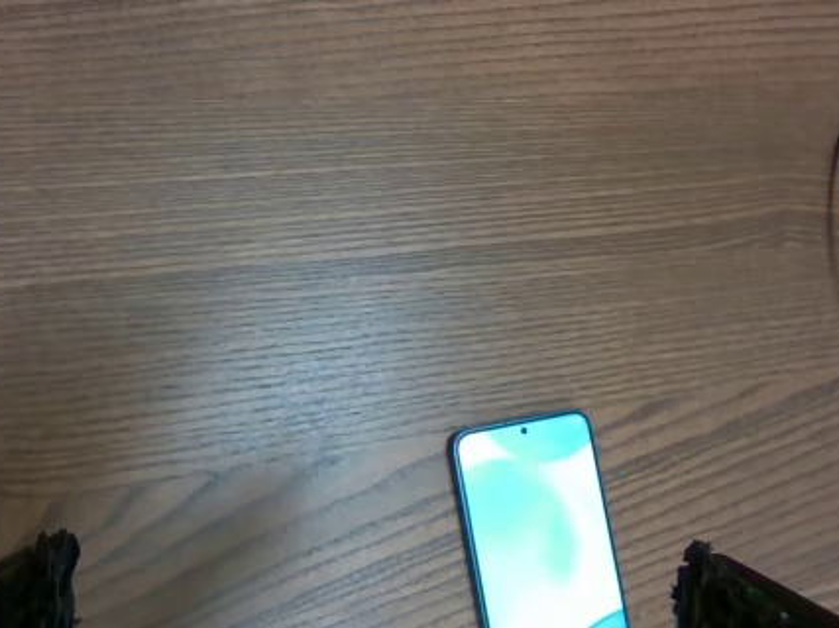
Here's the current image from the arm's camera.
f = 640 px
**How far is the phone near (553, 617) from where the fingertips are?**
roughly 24.5 cm

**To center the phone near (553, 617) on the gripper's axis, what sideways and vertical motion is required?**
right: 8.2 cm, then down: 17.6 cm

